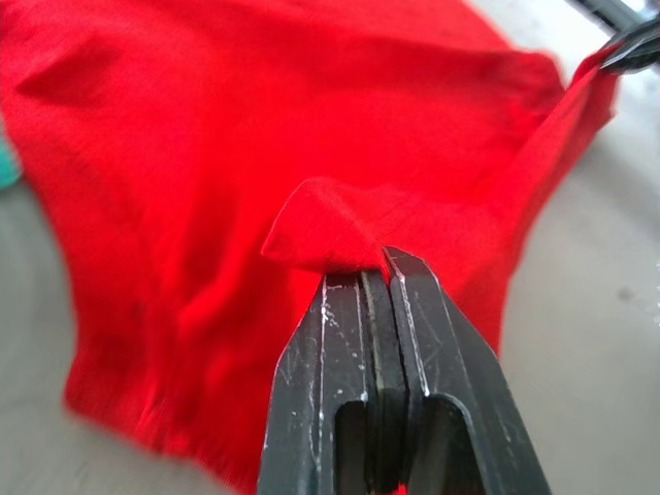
- The surface at (x=98, y=100) or the surface at (x=308, y=205), which one's closer?
- The surface at (x=308, y=205)
- The surface at (x=377, y=262) or the surface at (x=48, y=207), which one's closer?
- The surface at (x=377, y=262)
- The surface at (x=194, y=260) or the surface at (x=316, y=194), which one's closer?
- The surface at (x=316, y=194)
- Range to the surface at (x=167, y=286)? A rough figure will do. Spell it out.
- Four inches
- What's the straight distance from the surface at (x=377, y=262) over to the surface at (x=98, y=100)? A rough figure will do. Spell it out.
- Five inches
- What is the true 3D distance from the surface at (x=194, y=260) to the surface at (x=308, y=205)? A rough figure will do. Spell it out.
- Two inches
